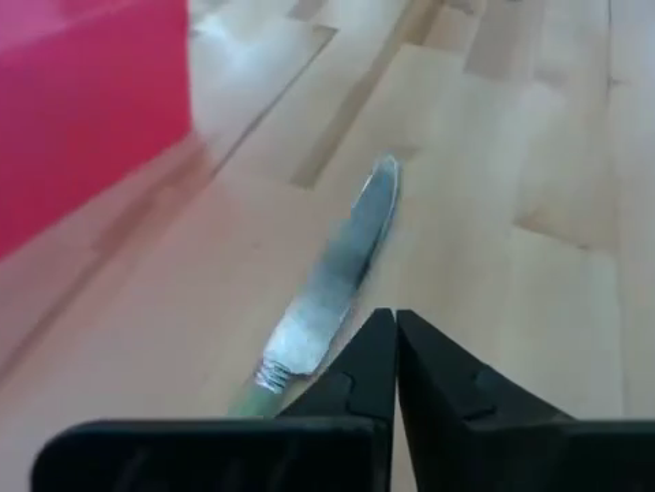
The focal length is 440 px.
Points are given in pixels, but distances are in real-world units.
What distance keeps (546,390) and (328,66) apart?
0.701 ft

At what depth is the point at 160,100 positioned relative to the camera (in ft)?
0.642

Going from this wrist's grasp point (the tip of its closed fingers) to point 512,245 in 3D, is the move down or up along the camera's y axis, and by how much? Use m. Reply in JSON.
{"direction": "up", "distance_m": 0.020}

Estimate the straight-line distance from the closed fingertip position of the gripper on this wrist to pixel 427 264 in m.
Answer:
0.068

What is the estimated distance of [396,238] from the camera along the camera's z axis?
0.180 meters

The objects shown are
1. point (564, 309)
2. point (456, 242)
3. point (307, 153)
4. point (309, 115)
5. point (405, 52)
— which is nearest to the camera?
point (564, 309)

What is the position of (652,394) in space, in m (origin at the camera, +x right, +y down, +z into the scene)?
(0.107, 0.049, 0.137)

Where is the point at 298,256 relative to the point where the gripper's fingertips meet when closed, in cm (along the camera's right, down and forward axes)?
(-2.8, -1.6, 6.5)

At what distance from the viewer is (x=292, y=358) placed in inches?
5.69

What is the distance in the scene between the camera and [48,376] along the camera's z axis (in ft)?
0.461

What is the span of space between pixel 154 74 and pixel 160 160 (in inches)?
1.51

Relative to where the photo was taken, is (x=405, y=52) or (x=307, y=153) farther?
(x=405, y=52)

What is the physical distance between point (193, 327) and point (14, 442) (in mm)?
56

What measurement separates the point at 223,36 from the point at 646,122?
0.858 ft

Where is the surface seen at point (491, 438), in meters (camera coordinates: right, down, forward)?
(0.019, 0.022, 0.050)

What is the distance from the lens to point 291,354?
146 mm

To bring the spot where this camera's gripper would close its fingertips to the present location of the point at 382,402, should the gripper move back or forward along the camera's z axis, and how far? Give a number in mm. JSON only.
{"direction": "back", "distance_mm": 47}

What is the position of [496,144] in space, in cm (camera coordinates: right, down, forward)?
(8.7, -5.2, 22.2)

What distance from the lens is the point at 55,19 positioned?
5.86 inches

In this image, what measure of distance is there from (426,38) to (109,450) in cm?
31.5

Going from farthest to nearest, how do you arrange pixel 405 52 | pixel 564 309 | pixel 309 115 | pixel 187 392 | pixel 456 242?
1. pixel 405 52
2. pixel 309 115
3. pixel 456 242
4. pixel 564 309
5. pixel 187 392

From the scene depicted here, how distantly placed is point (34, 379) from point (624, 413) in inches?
7.26

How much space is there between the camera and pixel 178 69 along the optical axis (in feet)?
0.640

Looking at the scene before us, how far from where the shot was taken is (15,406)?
0.134m

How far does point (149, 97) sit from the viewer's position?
7.49 inches

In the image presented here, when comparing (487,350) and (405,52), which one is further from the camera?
(405,52)

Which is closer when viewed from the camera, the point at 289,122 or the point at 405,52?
the point at 289,122
